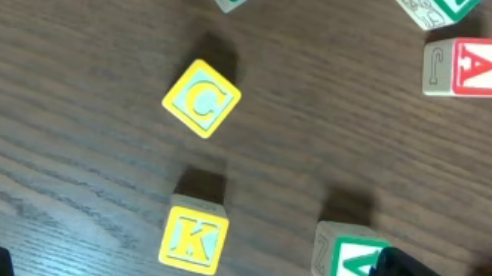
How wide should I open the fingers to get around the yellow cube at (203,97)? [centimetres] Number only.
2.9
